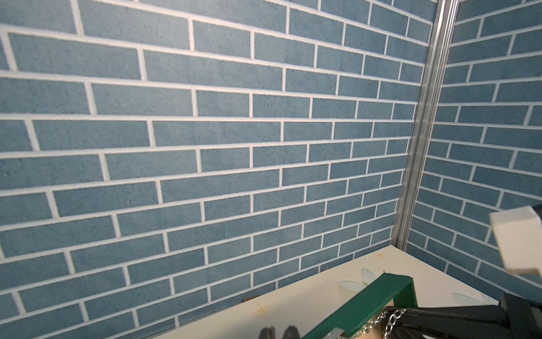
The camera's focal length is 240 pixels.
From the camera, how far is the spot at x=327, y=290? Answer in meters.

0.487

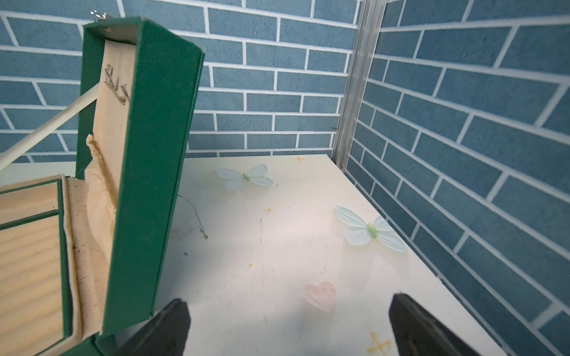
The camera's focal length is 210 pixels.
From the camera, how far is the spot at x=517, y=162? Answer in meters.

0.228

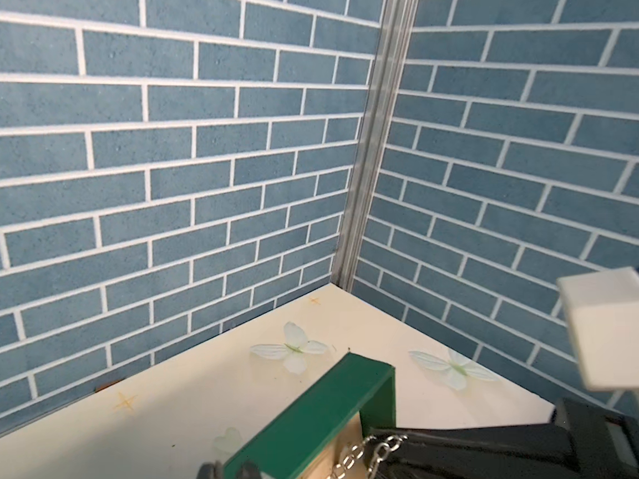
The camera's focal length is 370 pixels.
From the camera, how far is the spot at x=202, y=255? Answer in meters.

0.480

